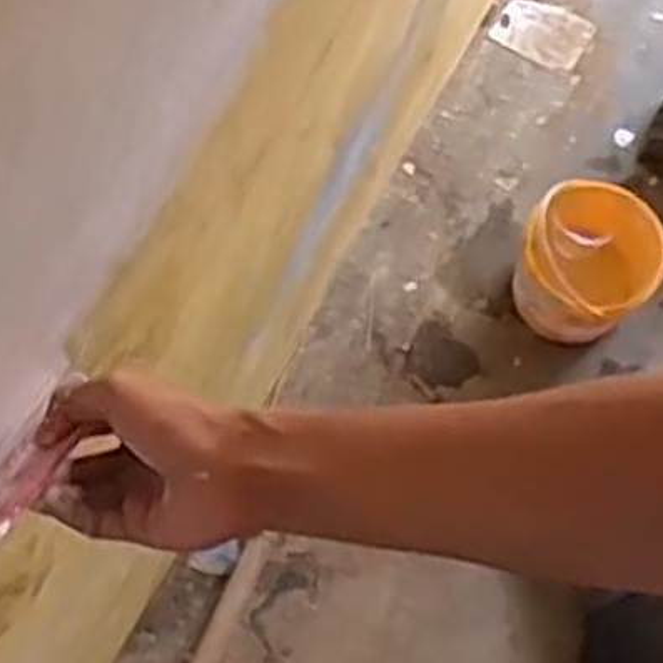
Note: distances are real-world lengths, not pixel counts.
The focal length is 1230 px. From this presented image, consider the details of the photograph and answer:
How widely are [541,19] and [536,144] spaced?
18.4cm

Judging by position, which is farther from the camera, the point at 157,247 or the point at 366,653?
the point at 366,653

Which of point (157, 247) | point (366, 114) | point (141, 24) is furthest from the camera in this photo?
point (366, 114)

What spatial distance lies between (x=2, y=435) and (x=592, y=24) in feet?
3.876

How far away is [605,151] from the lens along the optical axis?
157.3cm

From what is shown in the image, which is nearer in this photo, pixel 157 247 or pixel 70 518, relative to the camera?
pixel 70 518

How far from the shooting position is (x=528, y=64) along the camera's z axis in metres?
1.612

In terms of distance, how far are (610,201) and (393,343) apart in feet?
1.003

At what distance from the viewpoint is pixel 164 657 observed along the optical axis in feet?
4.576

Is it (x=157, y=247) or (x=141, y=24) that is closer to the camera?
(x=141, y=24)

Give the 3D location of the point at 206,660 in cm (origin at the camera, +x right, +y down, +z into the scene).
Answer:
(-14.1, 36.6, 140.1)

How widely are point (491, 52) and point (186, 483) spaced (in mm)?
1157

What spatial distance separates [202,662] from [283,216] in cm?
57.6

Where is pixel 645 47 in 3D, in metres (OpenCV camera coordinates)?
(0.414, -0.375, 1.628)

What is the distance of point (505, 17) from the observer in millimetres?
1618

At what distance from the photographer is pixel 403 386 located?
58.73 inches

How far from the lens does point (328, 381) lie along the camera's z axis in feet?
4.842

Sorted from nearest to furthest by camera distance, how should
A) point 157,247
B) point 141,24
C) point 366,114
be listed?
point 141,24
point 157,247
point 366,114

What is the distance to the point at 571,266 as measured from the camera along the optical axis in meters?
1.413

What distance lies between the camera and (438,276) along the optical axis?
1538 mm

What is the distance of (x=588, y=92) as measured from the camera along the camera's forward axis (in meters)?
1.612

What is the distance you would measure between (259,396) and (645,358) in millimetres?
461

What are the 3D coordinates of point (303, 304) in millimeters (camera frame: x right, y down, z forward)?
(-34, -32, 1475)
